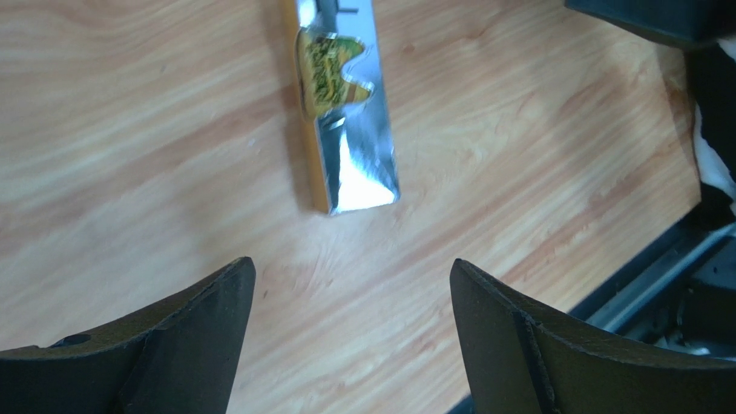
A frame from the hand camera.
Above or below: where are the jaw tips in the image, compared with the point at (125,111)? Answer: below
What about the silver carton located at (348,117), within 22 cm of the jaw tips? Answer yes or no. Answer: yes
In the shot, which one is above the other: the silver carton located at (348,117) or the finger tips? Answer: the silver carton located at (348,117)
